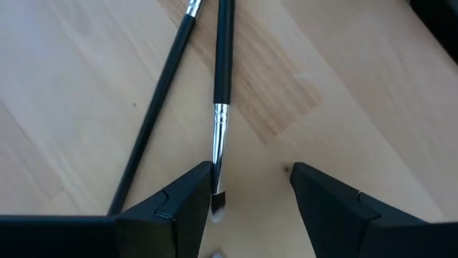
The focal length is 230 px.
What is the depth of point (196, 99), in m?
0.10
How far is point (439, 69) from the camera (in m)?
0.10
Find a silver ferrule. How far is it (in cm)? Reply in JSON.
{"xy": [222, 107], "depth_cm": 10.2}
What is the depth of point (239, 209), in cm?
10.4
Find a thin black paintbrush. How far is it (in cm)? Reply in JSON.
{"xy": [184, 29], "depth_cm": 10.0}
